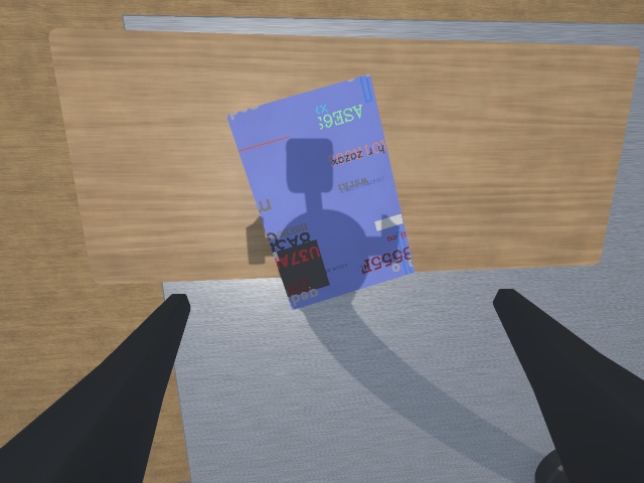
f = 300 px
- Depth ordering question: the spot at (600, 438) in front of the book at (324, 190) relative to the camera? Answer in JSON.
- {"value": true}
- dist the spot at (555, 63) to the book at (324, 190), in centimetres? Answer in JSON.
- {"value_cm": 26.4}
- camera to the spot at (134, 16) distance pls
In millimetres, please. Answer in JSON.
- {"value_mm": 261}
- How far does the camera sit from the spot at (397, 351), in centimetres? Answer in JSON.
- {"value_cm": 35.6}
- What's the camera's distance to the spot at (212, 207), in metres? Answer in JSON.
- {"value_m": 0.301}
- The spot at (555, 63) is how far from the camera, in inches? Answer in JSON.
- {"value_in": 11.9}
